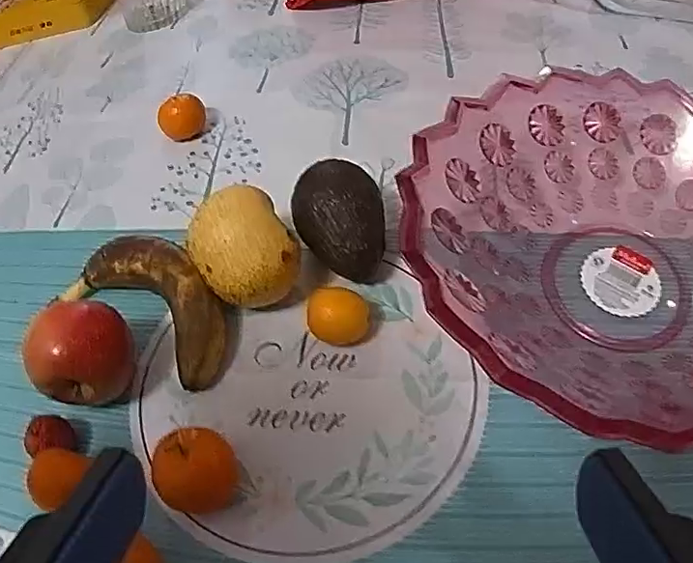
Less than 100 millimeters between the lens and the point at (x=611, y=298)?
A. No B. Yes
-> A
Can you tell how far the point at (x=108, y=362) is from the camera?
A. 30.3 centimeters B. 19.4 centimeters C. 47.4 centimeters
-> A
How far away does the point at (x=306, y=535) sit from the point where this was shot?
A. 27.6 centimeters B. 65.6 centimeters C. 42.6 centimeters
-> A
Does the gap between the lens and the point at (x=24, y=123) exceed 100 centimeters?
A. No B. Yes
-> A
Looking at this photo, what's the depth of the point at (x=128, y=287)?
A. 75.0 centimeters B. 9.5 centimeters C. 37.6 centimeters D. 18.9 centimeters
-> C
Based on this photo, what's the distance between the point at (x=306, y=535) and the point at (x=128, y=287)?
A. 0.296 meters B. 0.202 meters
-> B
